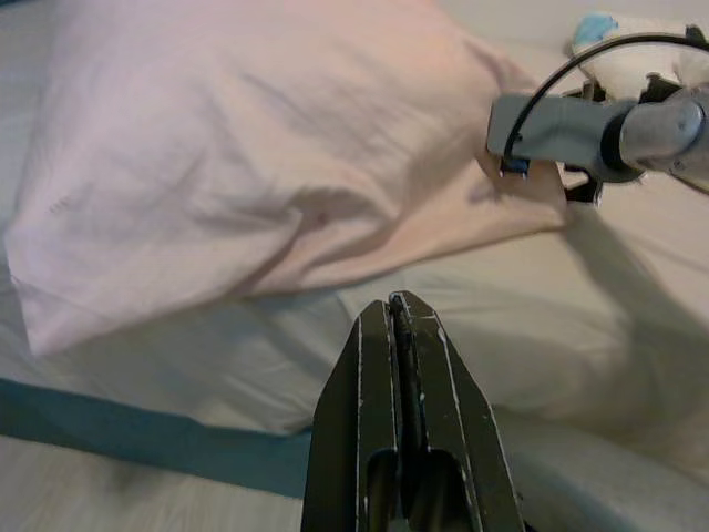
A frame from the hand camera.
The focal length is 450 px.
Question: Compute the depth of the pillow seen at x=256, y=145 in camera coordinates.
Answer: 28.7 cm

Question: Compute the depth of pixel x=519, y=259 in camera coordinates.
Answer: 38.2 cm

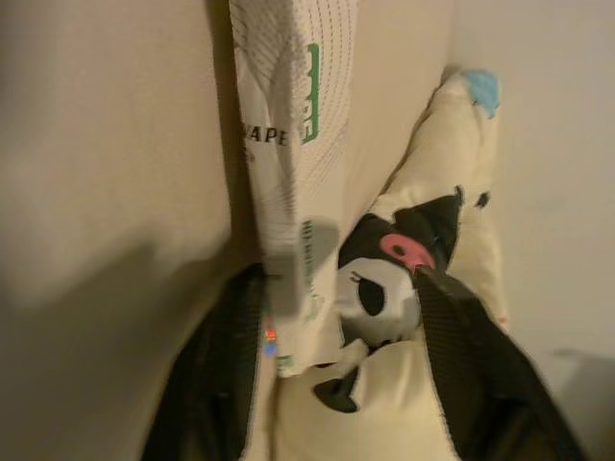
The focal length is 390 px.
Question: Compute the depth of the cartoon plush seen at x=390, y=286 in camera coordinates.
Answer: 24.3 cm

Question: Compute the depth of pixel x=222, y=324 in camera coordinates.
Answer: 7.9 cm

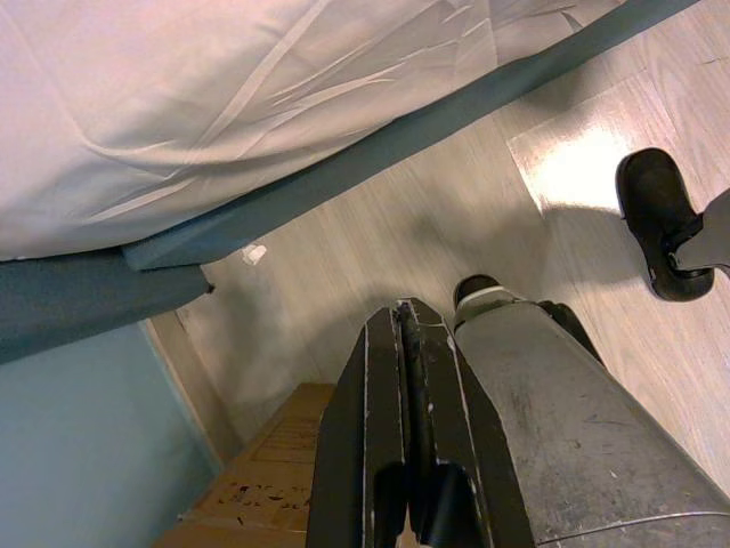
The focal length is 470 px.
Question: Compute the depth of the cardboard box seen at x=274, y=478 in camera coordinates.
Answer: 43.2 cm

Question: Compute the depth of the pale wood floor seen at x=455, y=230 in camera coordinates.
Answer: 64.7 cm

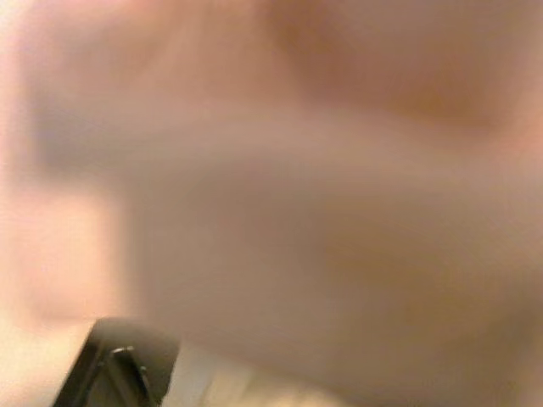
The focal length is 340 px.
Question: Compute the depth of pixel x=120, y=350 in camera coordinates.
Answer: 7.3 cm

